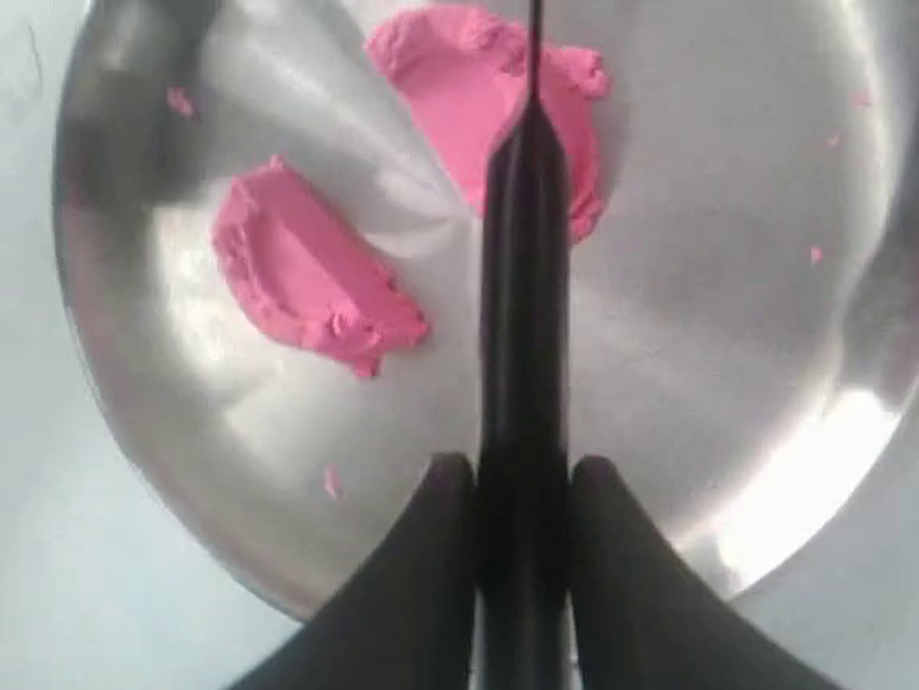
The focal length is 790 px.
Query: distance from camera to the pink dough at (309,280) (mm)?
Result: The depth is 235 millimeters.
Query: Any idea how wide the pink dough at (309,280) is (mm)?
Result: Just about 40 millimeters.
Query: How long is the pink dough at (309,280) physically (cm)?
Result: Probably 6.8 centimeters.
